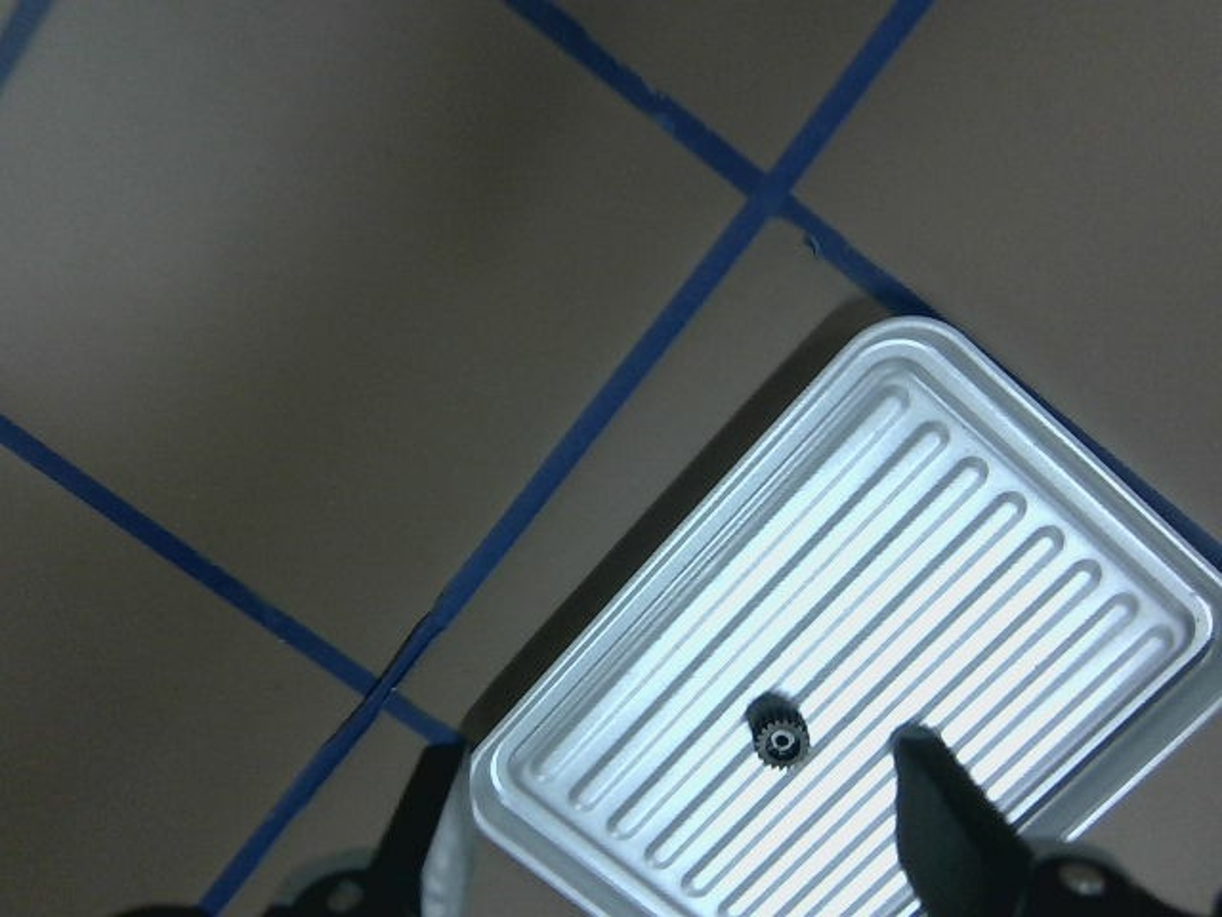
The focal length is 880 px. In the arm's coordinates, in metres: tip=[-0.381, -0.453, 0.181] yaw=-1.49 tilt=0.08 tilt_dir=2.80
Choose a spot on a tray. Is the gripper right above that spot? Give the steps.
Tray: pixel (993, 554)
Spot straight below the gripper: (664, 540)
Offset right in the picture ≈ 0.122 m
Offset up in the picture ≈ -0.009 m
Picture right, in the arm's axes = (cos(yaw), sin(yaw)) = (cos(-1.49), sin(-1.49)) = (0.081, -0.997)
Picture up, in the arm's axes = (-sin(yaw), cos(yaw)) = (0.997, 0.081)
Move = offset right · picture right + offset up · picture up = 0.122 · (0.081, -0.997) + (-0.009) · (0.997, 0.081) = (0.001, -0.122) m
Target = tip + move = (-0.381, -0.453) + (0.001, -0.122) = (-0.380, -0.575) m
Length of the move = √(0.001² + (-0.122)²) = 0.122 m
Lined up (within 0.02 m)? 0.122 ≥ 0.02, so no
